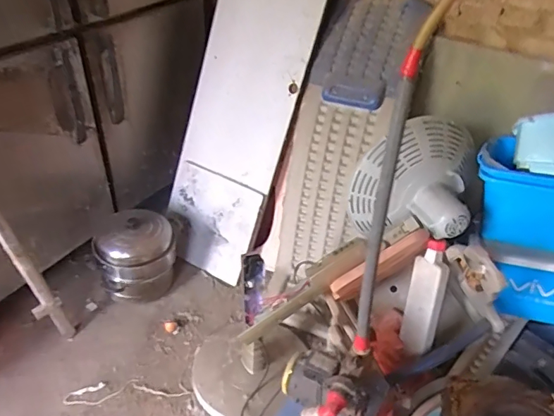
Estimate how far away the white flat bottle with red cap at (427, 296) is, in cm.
128.8
